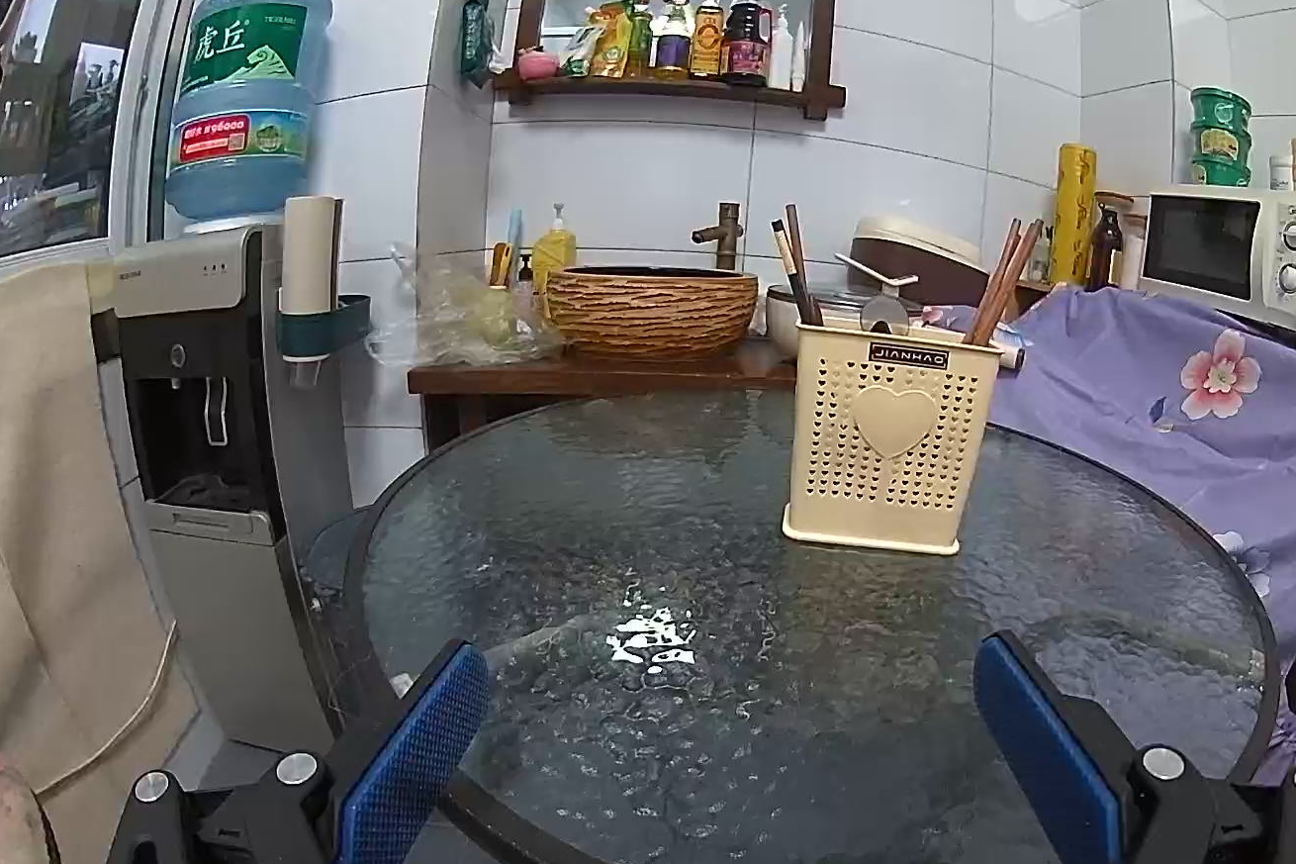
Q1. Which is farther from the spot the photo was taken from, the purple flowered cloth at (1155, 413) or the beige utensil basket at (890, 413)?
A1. the purple flowered cloth

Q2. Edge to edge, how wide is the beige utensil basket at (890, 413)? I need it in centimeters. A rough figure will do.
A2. 13 cm

